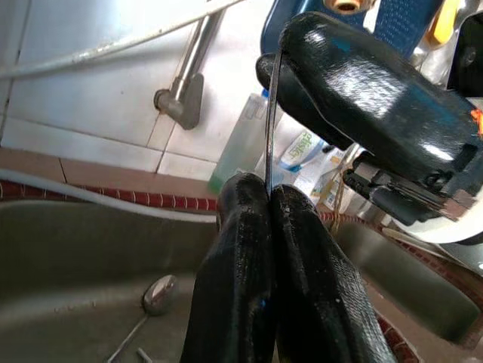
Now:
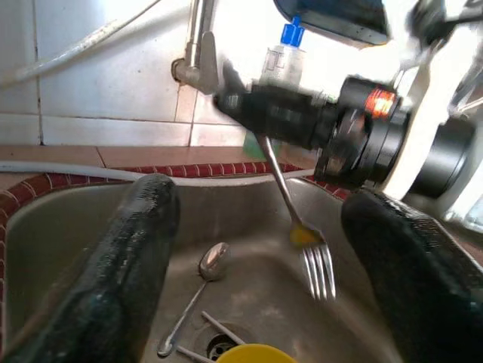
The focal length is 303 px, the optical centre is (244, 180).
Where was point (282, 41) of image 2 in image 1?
[264, 94]
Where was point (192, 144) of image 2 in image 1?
[160, 171]
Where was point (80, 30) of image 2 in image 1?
[71, 43]
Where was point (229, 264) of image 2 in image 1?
[174, 299]
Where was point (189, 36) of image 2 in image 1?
[179, 72]
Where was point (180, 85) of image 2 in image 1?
[160, 113]
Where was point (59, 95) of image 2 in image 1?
[32, 100]
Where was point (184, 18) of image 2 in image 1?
[177, 54]
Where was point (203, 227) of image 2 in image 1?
[155, 258]
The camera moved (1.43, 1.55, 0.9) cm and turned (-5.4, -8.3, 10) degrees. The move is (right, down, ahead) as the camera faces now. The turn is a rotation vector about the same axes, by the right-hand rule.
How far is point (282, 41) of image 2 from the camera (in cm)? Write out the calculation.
Match in image 1: (264, 94)
Lens distortion: small
Without the rotation = (264, 94) rotated by (5.4, 8.3, -10) degrees = (291, 54)
Parallax in y = 54 − 41 = 13 px
Pixels from centre = 54 − 180 = -126 px
Depth = (focal length × move down − pixels from centre × move ahead) ÷ parallax = (303 × 1.55 − (-126) × 0.9) ÷ 13 = (469.65 − (-113.4)) ÷ 13 = 583.05 ÷ 13 = 44.8 cm
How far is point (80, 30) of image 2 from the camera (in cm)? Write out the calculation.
Match in image 1: (71, 43)
Lens distortion: small
Without the rotation = (71, 43) rotated by (5.4, 8.3, -10) degrees = (97, 47)
Parallax in x = 97 − 80 = 17 px
Pixels from centre = 97 − 244 = -147 px
Depth = (focal length × move right − pixels from centre × move ahead) ÷ parallax = (303 × 1.43 − (-147) × 0.9) ÷ 17 = (433.29 − (-132.3)) ÷ 17 = 565.59 ÷ 17 = 33.3 cm
